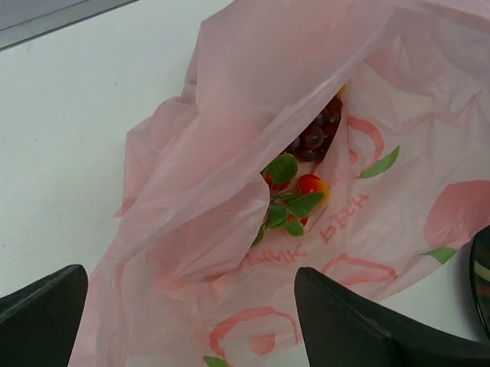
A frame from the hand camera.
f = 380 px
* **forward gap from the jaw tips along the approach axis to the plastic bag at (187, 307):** 0.06m
